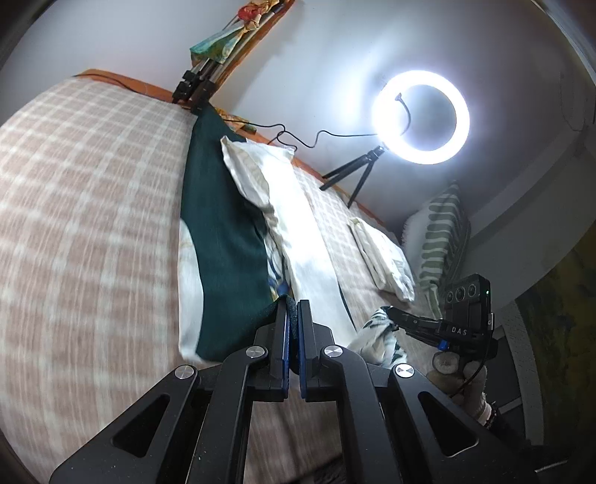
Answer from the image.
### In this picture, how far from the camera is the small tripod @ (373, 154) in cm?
52.3

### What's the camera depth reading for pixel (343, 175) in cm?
54.6

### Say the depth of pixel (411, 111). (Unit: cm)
43.2

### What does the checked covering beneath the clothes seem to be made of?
Woven fabric

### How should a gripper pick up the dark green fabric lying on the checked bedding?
Pinch a loose fold or edge gently and lift slowly so it doesn't snag or drag other fabric along.

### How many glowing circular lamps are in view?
One

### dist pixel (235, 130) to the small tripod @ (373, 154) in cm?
34.0

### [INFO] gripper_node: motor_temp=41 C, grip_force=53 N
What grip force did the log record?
53 N

